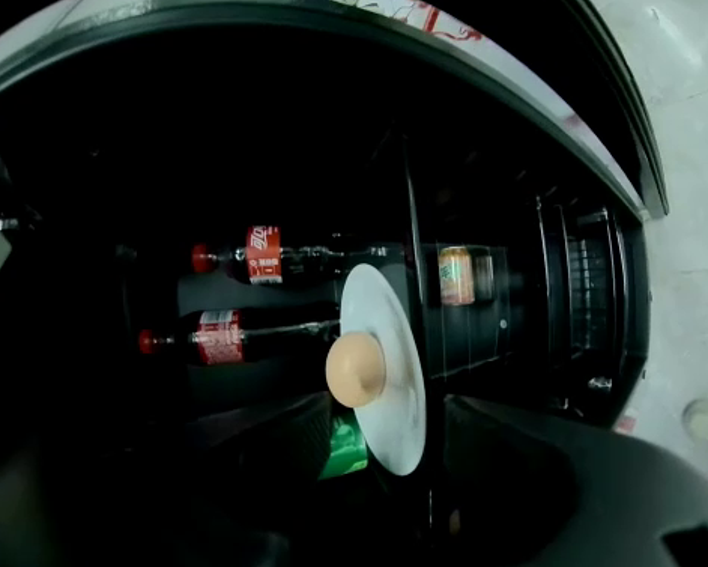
Question: depth of the surface at x=209, y=354
a) 11.5 cm
b) 22.0 cm
c) 6.0 cm
d) 42.1 cm
Answer: b)

Question: The surface at x=448, y=262 is how far from the camera?
a) 90.4 cm
b) 414.1 cm
c) 42.3 cm
d) 193.5 cm
Answer: c)

Question: Give the depth of the surface at x=337, y=321 relative to the camera.
a) 51.3 cm
b) 26.9 cm
Answer: b)

Question: Of the surface at x=226, y=248 and the surface at x=489, y=263, which has the smaller depth?
a) the surface at x=226, y=248
b) the surface at x=489, y=263
Answer: a)

Question: I'm wondering how far the surface at x=448, y=262 is from the surface at x=209, y=354.
a) 41.3 cm
b) 29.3 cm
Answer: a)

